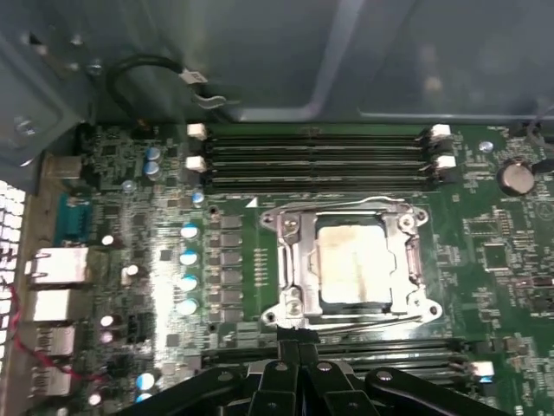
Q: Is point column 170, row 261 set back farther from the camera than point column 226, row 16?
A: Yes.
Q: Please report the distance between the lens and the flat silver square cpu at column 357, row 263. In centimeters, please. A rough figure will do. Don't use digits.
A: Nineteen centimetres.
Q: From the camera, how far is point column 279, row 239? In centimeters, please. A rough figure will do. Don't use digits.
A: Twenty centimetres.
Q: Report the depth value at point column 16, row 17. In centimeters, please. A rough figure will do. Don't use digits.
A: Twelve centimetres.
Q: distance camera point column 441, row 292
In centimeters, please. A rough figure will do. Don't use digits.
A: Twenty centimetres.
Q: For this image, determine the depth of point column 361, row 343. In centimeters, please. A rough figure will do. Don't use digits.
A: Nineteen centimetres.
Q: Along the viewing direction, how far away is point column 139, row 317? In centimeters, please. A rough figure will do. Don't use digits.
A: Nineteen centimetres.
